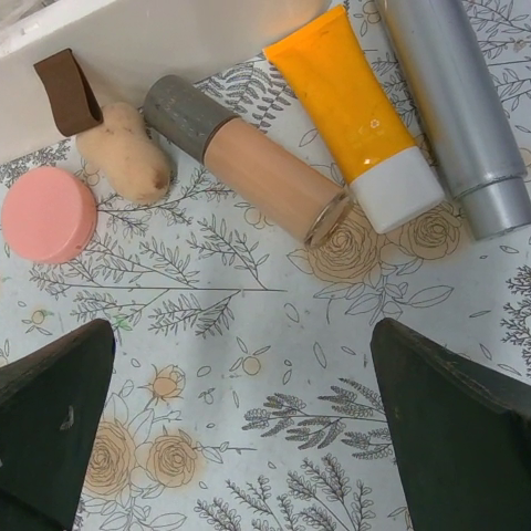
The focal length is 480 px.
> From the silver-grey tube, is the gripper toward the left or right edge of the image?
Left.
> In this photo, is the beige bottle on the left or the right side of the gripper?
Right.
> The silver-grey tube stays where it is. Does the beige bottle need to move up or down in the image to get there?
Up.
